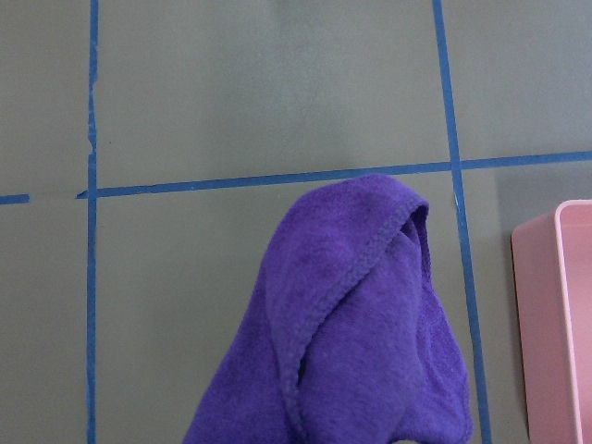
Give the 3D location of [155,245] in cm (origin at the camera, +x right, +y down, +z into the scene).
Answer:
(-15.1, 2.7, 46.0)

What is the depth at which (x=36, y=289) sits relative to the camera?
0.461 m

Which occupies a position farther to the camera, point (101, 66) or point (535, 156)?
point (101, 66)

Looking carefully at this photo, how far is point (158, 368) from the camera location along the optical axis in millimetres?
446

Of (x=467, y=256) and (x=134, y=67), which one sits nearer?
(x=467, y=256)

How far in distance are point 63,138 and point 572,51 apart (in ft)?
1.868

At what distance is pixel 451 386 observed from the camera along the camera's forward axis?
220mm

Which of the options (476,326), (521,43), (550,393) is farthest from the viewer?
(521,43)

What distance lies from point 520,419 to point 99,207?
0.490 m

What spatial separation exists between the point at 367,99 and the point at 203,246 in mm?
239

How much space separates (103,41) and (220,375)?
435 mm

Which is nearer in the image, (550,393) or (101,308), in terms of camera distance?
(550,393)

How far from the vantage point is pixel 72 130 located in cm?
47.8

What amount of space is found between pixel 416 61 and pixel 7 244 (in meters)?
0.493

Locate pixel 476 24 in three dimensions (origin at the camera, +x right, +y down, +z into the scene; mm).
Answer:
(200, -217, 470)

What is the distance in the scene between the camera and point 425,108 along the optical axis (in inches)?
18.22

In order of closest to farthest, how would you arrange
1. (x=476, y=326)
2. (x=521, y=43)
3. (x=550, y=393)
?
(x=550, y=393), (x=476, y=326), (x=521, y=43)

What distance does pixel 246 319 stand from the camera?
22.1cm

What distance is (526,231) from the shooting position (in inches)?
16.50

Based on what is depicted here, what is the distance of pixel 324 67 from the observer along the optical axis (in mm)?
473

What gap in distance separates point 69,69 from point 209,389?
17.01 inches

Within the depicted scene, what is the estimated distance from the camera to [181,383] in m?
0.444

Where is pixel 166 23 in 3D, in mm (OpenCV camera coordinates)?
(-149, -225, 488)
